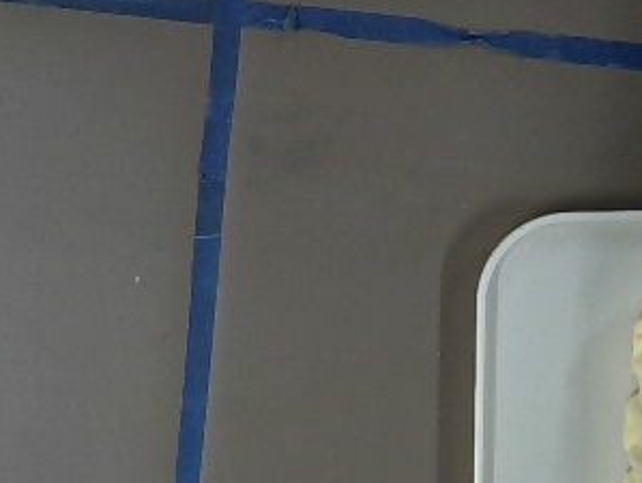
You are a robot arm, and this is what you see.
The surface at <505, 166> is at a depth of 38.6 cm.
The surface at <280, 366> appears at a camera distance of 39.5 cm.
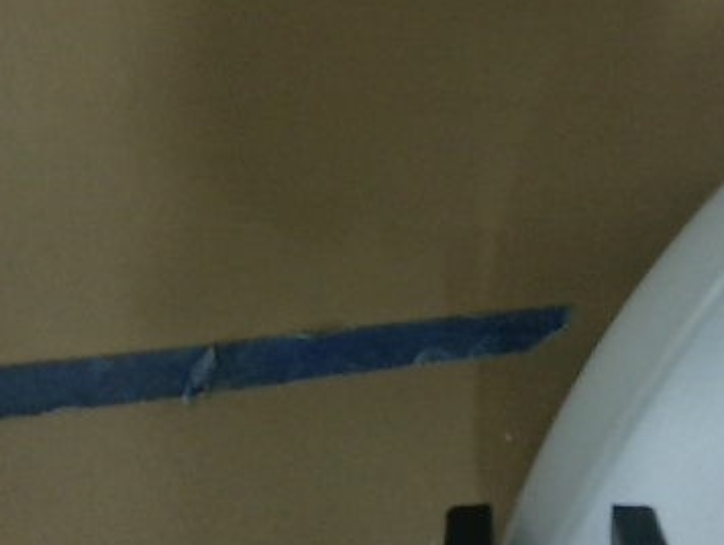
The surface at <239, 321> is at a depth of 19.9 cm.
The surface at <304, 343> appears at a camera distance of 20.4 cm.
